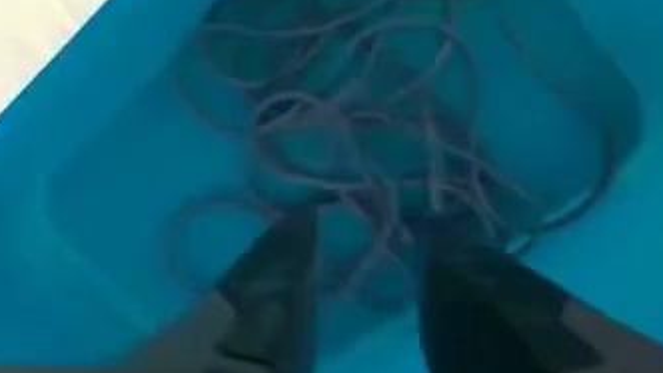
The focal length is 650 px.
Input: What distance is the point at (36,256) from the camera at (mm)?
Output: Its depth is about 210 mm.
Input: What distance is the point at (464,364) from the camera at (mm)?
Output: Its depth is about 83 mm.
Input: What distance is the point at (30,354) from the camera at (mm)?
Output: Its depth is about 188 mm.
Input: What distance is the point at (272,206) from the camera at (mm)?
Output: Its depth is about 200 mm.
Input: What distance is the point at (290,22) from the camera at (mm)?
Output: Its depth is about 176 mm.
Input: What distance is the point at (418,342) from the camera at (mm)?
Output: Its depth is about 202 mm.
